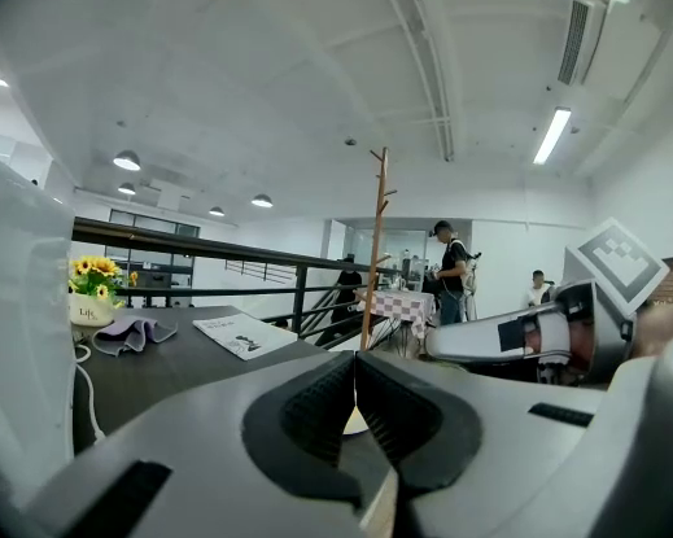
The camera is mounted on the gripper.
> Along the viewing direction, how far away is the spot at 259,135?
3.37 m
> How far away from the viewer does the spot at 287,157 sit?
4.16 m
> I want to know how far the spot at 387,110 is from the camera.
2.57 m
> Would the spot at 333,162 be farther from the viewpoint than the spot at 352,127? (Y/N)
Y
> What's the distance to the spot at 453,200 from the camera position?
3.34 m
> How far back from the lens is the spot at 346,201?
4.31 m
